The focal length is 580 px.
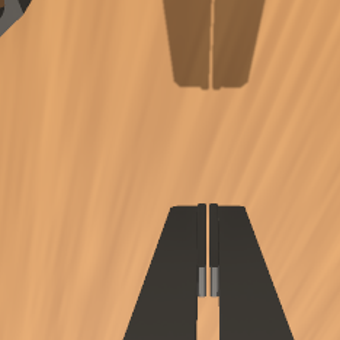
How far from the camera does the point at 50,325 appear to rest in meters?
0.202

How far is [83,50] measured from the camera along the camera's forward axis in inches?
5.25

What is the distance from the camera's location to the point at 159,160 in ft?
0.503

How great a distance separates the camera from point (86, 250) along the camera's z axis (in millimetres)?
177

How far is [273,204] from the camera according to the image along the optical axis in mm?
161

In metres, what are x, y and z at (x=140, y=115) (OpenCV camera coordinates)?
(-0.007, -0.014, 0.144)

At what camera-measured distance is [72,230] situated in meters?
0.172

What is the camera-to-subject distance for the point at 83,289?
189 millimetres

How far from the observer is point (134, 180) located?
15.8 cm

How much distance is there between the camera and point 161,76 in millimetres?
137
